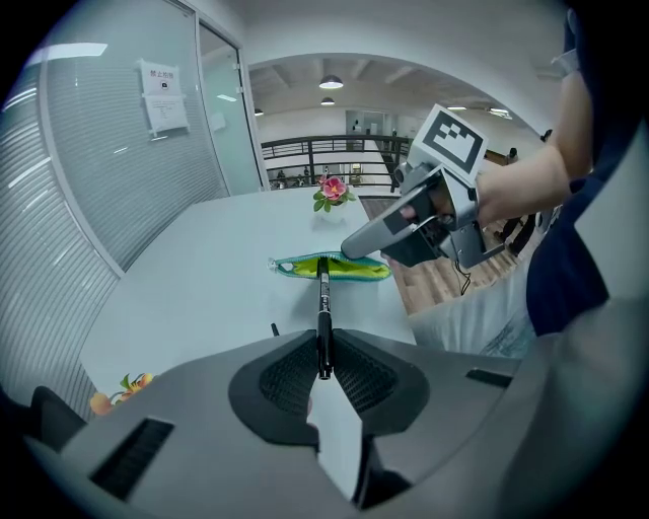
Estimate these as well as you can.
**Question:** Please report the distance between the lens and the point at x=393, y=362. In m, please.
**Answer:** Depth: 0.058 m.

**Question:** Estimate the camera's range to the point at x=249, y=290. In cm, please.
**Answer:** About 31.0 cm from the camera.

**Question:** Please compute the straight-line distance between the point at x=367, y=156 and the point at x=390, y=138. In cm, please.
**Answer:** Approximately 60.9 cm.

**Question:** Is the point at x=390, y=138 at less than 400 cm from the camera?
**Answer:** yep

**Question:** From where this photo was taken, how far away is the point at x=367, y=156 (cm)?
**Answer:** The camera is 260.3 cm from the point at x=367, y=156.

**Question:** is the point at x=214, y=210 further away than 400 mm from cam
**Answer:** yep

